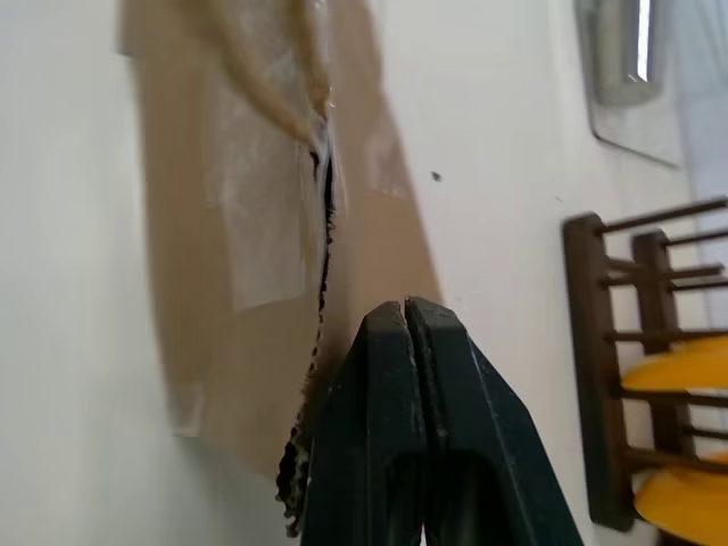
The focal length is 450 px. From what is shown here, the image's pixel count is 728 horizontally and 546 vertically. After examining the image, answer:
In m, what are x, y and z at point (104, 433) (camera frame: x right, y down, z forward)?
(-0.081, 0.051, 0.140)

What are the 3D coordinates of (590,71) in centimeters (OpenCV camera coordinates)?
(19.6, -17.1, 37.8)

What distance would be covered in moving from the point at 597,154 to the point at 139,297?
1.219ft

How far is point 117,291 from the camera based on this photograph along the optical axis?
151 millimetres

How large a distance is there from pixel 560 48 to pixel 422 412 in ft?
1.30

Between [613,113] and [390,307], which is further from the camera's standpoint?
[613,113]

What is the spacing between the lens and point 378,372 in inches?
2.66

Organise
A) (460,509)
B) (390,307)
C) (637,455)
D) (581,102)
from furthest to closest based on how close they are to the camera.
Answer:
1. (581,102)
2. (637,455)
3. (390,307)
4. (460,509)

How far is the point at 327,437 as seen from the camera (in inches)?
2.40

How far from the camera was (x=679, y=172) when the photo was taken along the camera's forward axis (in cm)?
47.5

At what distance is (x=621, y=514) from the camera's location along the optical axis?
0.877ft

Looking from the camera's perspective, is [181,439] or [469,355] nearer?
[469,355]

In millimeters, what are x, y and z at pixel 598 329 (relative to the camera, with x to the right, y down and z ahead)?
(156, 37, 291)

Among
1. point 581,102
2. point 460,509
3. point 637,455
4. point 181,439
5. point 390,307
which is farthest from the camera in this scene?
point 581,102

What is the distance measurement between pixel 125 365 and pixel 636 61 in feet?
1.32

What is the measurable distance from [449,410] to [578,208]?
32.5 cm

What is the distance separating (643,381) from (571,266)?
0.276 feet

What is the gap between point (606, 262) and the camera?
12.07 inches

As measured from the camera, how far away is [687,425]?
1.023 ft

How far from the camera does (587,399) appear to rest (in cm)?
28.8

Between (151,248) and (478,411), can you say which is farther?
(151,248)

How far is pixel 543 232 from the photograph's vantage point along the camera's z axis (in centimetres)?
30.6
